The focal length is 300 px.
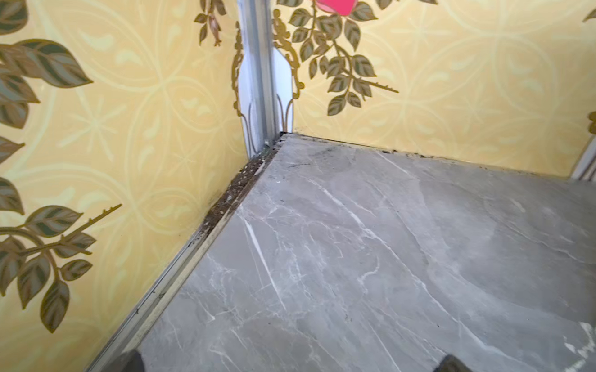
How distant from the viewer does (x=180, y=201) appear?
383 mm

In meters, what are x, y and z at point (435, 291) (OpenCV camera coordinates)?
(0.134, 0.098, 0.302)

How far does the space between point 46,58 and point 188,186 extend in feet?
0.67

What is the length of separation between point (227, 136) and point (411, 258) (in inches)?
12.02

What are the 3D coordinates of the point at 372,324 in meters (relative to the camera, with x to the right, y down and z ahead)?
(0.068, 0.119, 0.275)

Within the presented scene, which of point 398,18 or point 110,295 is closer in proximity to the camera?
point 110,295

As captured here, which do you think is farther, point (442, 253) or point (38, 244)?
point (442, 253)

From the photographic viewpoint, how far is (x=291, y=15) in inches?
18.35

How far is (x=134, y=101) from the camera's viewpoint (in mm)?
293

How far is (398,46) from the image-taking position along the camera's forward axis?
1.456 ft

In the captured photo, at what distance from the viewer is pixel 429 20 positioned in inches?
16.39

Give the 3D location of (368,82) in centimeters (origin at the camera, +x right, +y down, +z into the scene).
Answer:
(10.8, -15.0, 48.4)

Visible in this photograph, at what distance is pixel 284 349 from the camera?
25.8 centimetres

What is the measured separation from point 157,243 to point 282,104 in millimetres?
317

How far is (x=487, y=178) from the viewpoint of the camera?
43.7 cm

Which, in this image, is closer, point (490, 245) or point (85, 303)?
point (85, 303)

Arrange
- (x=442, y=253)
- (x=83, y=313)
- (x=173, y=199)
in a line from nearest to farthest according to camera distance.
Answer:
1. (x=83, y=313)
2. (x=442, y=253)
3. (x=173, y=199)

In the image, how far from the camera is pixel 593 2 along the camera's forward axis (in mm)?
361

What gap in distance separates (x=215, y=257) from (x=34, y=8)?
24.9cm

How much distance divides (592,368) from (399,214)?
20.2 centimetres

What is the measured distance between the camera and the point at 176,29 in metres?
0.33

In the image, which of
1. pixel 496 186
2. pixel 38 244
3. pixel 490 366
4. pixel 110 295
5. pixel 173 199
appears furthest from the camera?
pixel 496 186

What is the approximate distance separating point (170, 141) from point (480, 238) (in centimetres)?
37.2
